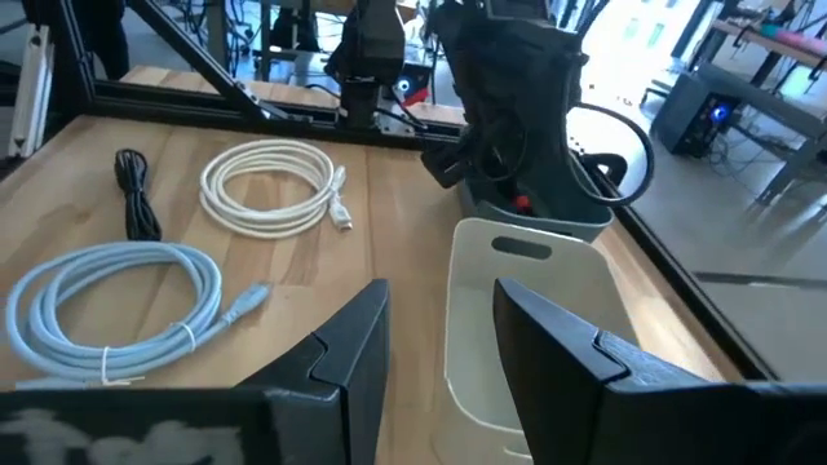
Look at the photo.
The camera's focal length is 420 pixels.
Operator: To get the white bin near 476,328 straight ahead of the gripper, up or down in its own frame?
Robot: Move the gripper down.
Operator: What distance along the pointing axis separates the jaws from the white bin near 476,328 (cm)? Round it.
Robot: The white bin near 476,328: 24 cm.
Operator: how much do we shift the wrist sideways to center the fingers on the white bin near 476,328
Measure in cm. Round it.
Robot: About 5 cm right, I think.
